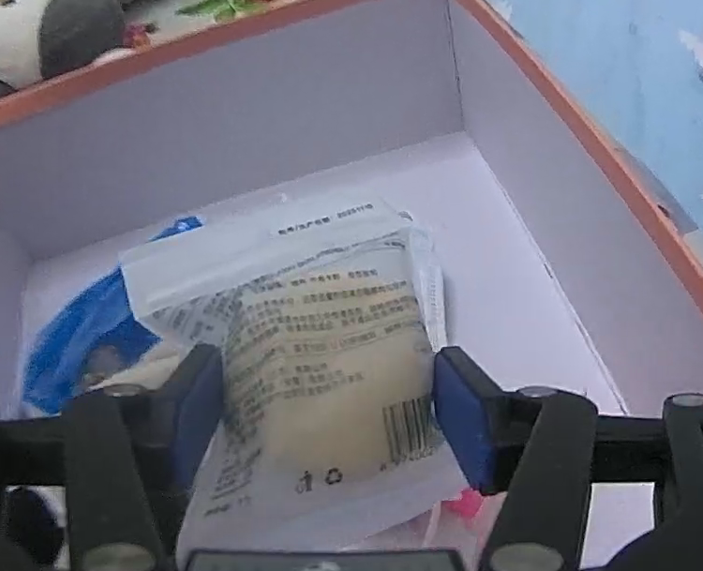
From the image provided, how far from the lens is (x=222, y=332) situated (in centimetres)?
16.4

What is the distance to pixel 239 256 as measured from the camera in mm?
174

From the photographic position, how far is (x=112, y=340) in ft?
1.063

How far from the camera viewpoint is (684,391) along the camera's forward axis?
22.2 centimetres

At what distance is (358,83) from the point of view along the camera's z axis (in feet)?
1.281

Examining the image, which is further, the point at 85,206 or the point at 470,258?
the point at 85,206

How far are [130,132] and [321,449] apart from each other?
286 millimetres

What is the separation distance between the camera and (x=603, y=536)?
256 mm

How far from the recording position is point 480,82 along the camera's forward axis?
0.357 metres

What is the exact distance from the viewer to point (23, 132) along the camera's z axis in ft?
1.178

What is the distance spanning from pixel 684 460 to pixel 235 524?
0.107m

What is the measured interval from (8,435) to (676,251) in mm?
191

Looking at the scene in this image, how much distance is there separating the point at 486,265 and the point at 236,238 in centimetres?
20.7

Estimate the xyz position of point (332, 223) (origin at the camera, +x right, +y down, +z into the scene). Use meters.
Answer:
(-0.005, -0.016, 0.181)

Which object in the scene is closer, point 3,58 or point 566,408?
point 566,408

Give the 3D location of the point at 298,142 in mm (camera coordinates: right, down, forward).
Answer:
(-32, -86, 412)

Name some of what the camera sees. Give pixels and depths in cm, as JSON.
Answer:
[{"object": "sealed packet", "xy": [313, 355], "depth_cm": 15.2}]

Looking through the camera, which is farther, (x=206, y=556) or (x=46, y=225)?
(x=46, y=225)
